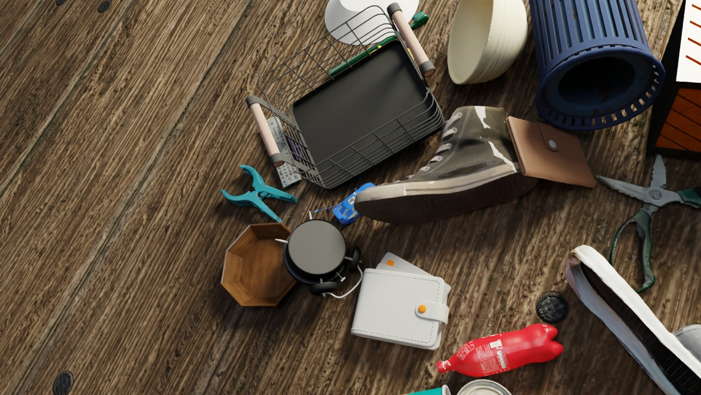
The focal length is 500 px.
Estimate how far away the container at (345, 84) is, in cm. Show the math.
Edges: (246, 104), (438, 104)
Real span across the line of sight ≈ 26.9 cm
Span in pixels = 438 - 246 = 192 px
Depth = focal length × real span / span in pixels = 500 × 26.9 / 192 = 70.1 cm
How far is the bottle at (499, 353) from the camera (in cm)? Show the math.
Edges: (436, 365), (557, 334)
Real span across the line of sight ≈ 14.5 cm
Span in pixels = √((557 - 436)² + (365 - 334)²) = 125 px
Depth = focal length × real span / span in pixels = 500 × 14.5 / 125 = 58.0 cm
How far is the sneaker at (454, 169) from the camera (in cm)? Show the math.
Edges: (356, 210), (510, 138)
Real span across the line of sight ≈ 22.9 cm
Span in pixels = √((510 - 356)² + (210 - 138)²) = 170 px
Depth = focal length × real span / span in pixels = 500 × 22.9 / 170 = 67.4 cm
